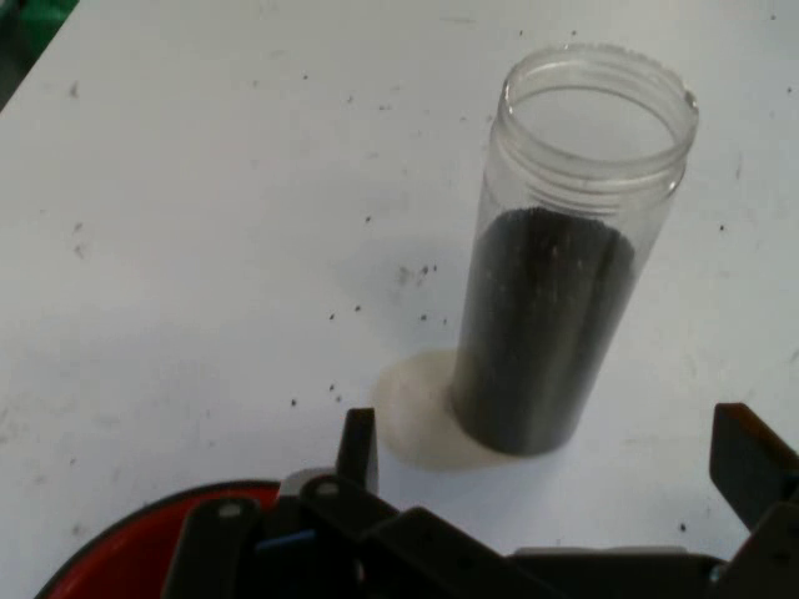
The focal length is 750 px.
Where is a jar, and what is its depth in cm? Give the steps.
Location: (562, 263)
Edges: (476, 224), (641, 273)
Span in pixels = sqrt((641 - 476)**2 + (273 - 224)**2) = 172 px
Actual span ~ 6.0 cm
Distance from the camera = focal length * actual span / span in pixels = 750 * 6.0 / 172 = 26.2 cm
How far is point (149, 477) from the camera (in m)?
0.352
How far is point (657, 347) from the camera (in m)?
0.402
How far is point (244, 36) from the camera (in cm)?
57.7
